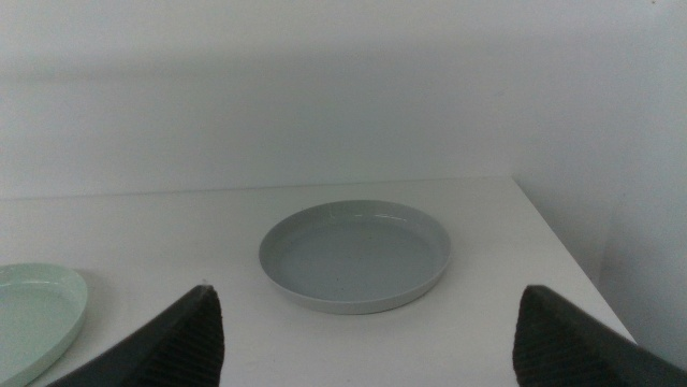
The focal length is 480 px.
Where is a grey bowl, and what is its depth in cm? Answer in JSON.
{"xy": [356, 253], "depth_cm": 49.5}
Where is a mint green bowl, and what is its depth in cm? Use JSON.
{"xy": [44, 290], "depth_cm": 46.0}
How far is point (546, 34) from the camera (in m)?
0.573
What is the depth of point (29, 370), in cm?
34.9
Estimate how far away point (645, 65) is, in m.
0.583
